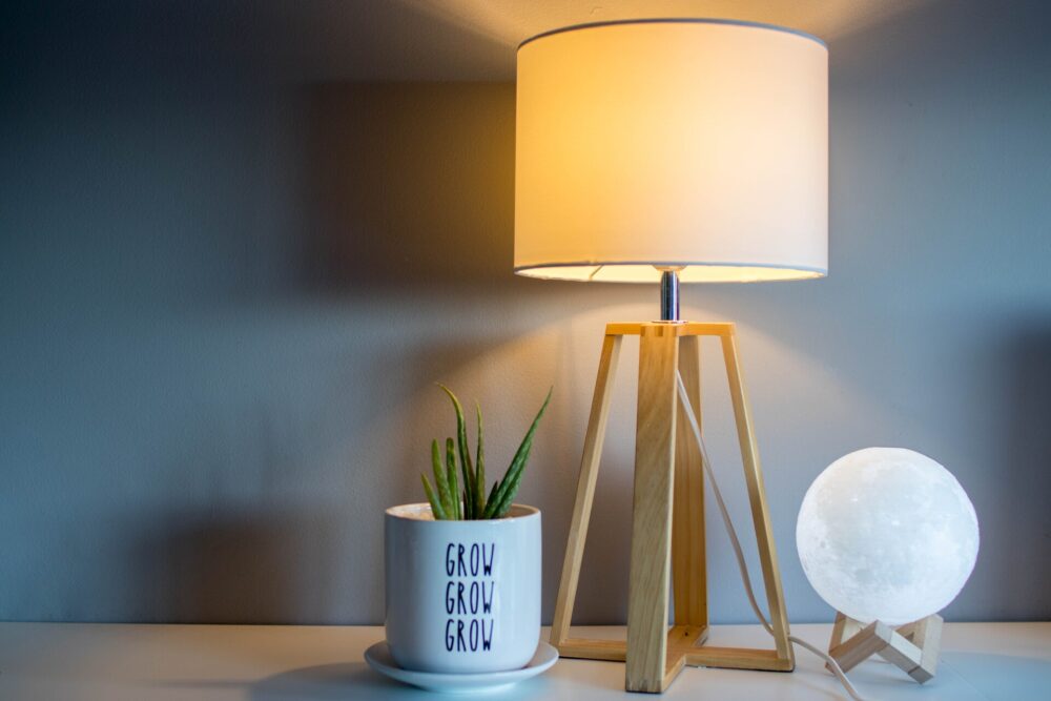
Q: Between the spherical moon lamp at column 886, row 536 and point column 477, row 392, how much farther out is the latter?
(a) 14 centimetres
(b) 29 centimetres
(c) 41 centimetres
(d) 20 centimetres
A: d
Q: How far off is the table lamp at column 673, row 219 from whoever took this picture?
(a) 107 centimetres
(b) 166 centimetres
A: a
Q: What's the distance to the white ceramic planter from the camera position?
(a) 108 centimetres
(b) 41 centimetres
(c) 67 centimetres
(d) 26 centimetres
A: a
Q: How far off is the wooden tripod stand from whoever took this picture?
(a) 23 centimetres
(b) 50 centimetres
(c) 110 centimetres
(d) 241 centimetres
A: c
